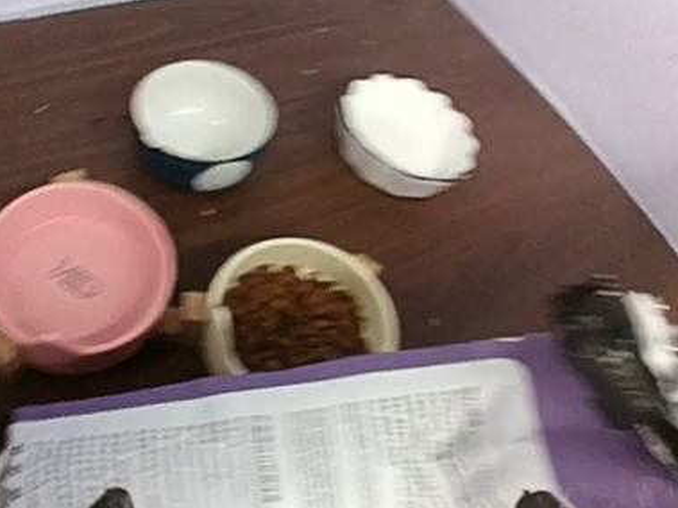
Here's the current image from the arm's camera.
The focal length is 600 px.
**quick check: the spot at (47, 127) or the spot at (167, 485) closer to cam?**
The spot at (167, 485).

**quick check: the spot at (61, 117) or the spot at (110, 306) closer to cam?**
The spot at (110, 306).

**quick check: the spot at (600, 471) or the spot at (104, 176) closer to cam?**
The spot at (600, 471).

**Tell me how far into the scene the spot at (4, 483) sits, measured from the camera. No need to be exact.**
240 millimetres.

